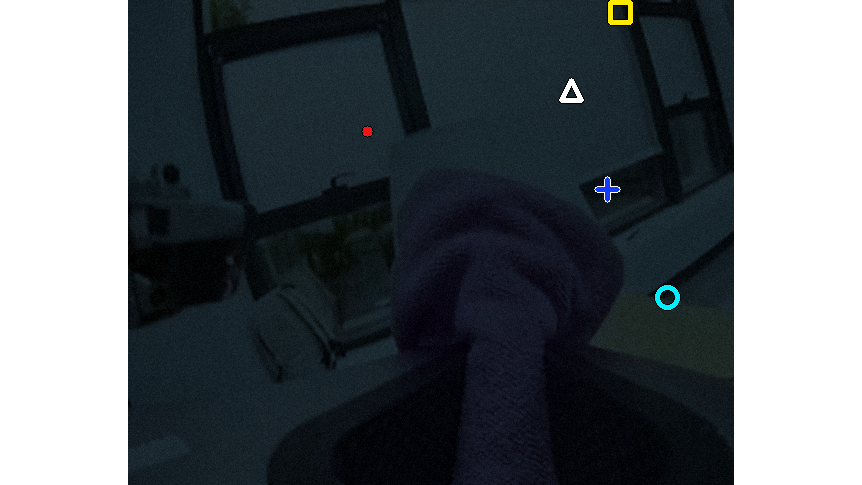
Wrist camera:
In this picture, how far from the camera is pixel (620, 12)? Pixel (620, 12) is at a depth of 1.78m.
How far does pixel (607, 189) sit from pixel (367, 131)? From pixel (367, 131) to pixel (607, 189) it is 1.53m.
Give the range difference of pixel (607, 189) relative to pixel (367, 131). From the viewpoint, pixel (607, 189) is farther than pixel (367, 131) by approximately 0.43m.
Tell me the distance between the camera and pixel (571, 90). The distance from the camera to pixel (571, 90) comes out to 1.79m.
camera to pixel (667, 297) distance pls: Looking through the camera, pixel (667, 297) is about 1.72m away.
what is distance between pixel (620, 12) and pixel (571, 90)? Straight-line distance, pixel (620, 12) to pixel (571, 90): 0.83m.
